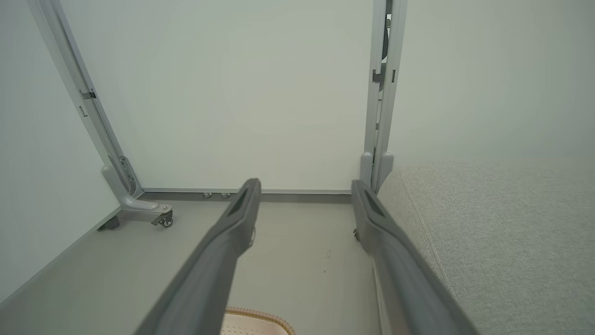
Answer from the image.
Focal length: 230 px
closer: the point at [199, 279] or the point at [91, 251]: point at [199, 279]
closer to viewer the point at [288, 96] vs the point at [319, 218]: point at [288, 96]
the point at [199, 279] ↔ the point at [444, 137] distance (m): 0.84
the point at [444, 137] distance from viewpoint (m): 0.73
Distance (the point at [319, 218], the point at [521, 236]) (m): 0.62
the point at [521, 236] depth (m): 0.27
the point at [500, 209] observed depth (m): 0.32
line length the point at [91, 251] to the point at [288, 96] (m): 0.90
